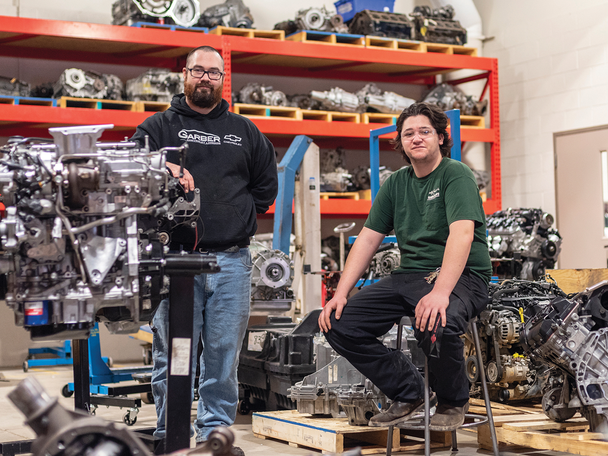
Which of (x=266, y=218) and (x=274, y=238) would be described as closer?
(x=274, y=238)

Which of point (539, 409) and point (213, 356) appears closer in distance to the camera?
point (213, 356)

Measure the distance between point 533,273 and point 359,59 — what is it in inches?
148

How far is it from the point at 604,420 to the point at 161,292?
6.96 feet

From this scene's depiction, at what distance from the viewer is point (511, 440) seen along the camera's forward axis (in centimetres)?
359

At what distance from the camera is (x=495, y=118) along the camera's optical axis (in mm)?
9459

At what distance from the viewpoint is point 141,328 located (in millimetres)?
6219

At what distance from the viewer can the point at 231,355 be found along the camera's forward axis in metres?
3.27

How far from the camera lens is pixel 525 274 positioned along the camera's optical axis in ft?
20.2

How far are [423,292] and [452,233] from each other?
296 mm

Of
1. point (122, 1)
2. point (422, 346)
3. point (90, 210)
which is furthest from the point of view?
point (122, 1)

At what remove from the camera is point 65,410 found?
2.17 meters

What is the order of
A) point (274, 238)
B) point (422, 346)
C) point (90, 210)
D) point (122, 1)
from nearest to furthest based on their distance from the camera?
point (90, 210) → point (422, 346) → point (274, 238) → point (122, 1)

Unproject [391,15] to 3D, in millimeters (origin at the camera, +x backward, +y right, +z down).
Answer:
(-9056, 1063, -2582)

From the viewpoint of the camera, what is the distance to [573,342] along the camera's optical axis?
136 inches

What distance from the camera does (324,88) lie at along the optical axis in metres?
9.75

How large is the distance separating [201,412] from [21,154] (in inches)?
54.3

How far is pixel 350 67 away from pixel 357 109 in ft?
3.14

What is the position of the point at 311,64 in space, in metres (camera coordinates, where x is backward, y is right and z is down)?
(-9.22, 0.09, -2.02)

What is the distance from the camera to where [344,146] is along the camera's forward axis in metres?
9.66

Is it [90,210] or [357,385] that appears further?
[357,385]

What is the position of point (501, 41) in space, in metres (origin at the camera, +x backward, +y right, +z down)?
(-9.92, 2.64, -2.48)

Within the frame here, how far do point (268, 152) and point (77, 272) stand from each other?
4.17ft
